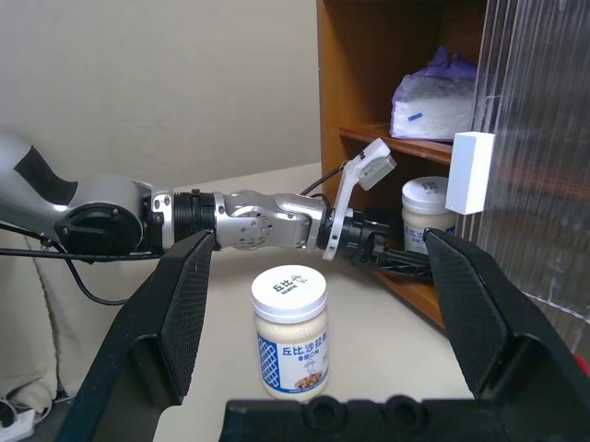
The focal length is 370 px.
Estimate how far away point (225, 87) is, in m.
0.947
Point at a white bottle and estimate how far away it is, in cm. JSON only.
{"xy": [289, 295], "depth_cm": 25.4}
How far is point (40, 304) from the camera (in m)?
0.977
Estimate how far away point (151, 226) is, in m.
0.329
